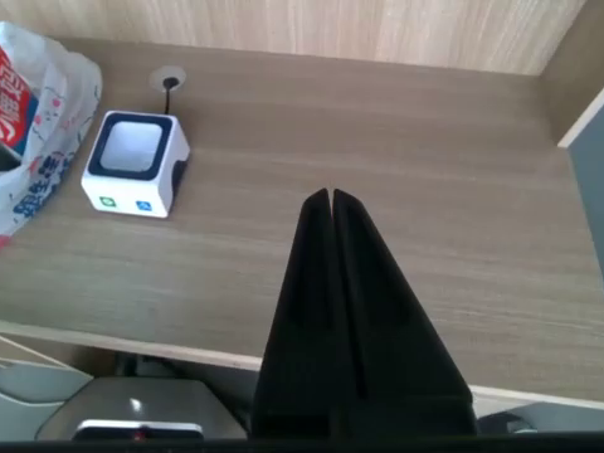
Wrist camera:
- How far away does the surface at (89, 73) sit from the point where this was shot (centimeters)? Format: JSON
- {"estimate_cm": 58.7}
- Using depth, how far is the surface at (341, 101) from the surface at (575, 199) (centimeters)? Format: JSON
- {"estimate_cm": 33.5}
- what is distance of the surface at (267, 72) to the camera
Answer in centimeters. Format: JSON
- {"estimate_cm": 62.4}
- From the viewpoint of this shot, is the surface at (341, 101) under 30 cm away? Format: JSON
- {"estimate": false}
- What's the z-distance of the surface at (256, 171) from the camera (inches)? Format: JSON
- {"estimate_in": 20.8}
